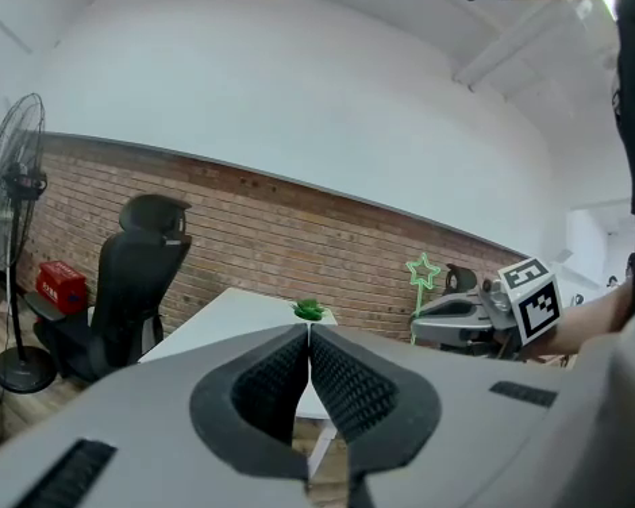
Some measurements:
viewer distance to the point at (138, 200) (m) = 0.533
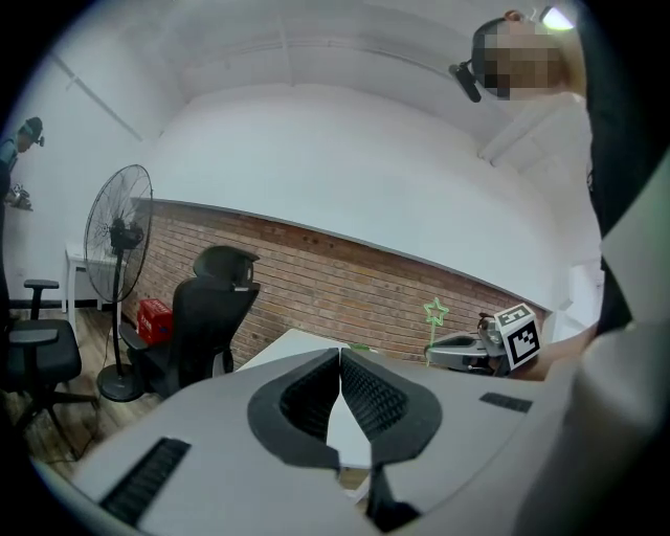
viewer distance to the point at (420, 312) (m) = 1.076
